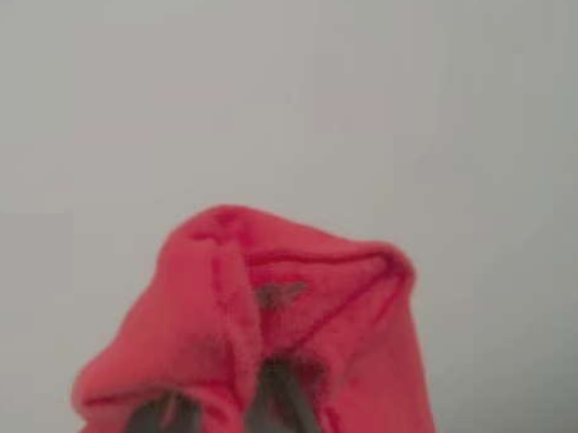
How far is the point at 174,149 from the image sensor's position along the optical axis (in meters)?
0.473

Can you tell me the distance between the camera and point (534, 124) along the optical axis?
546 millimetres

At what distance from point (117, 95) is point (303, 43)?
14.2 centimetres

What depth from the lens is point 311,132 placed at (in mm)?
495

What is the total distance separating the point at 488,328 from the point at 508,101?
0.241 metres

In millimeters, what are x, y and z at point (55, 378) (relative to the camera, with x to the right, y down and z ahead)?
(-217, 151, 546)

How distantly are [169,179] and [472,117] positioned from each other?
0.836 ft

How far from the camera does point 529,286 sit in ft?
2.077

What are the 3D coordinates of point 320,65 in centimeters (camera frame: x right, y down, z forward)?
(2.2, -11.3, 47.2)

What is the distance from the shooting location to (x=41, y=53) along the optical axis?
1.374ft

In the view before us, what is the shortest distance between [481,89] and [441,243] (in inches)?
5.69

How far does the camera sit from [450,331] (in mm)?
634

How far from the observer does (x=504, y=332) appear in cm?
65.4

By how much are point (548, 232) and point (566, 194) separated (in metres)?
0.041

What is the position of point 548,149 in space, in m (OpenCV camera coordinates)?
(0.226, -0.058, 0.563)

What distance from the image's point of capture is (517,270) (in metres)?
0.620

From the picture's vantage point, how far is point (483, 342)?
2.145 ft
